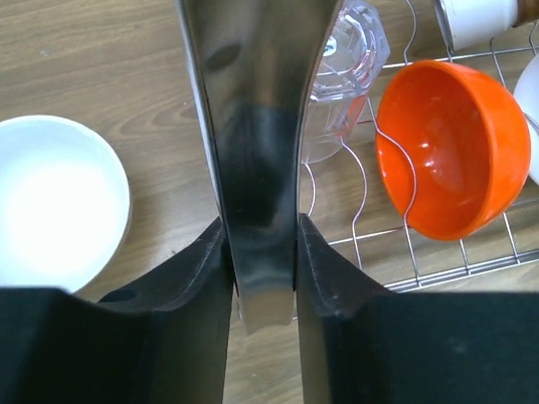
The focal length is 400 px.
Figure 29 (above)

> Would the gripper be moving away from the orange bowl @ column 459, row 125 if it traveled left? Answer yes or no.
yes
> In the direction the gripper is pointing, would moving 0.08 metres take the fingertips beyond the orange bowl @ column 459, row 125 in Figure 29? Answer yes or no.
no
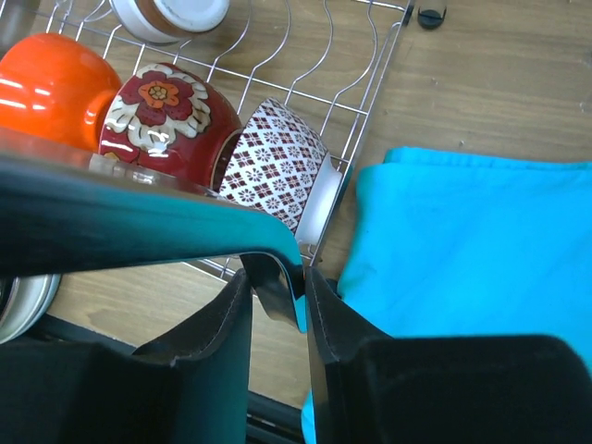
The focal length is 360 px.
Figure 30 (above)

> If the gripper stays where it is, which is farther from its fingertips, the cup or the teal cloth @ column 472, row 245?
the teal cloth
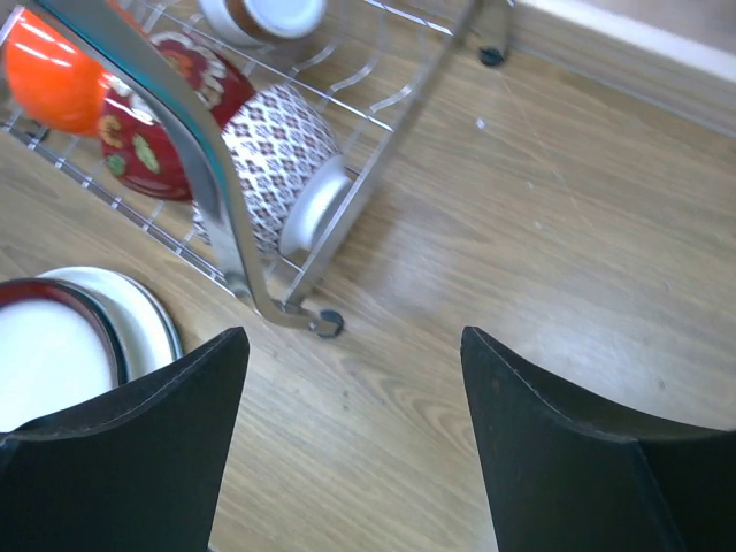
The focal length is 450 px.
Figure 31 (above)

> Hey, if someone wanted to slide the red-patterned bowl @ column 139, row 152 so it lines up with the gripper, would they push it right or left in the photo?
right
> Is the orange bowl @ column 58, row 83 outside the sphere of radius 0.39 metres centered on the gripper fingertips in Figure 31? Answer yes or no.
no
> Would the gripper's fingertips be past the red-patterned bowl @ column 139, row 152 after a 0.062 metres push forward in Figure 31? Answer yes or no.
no
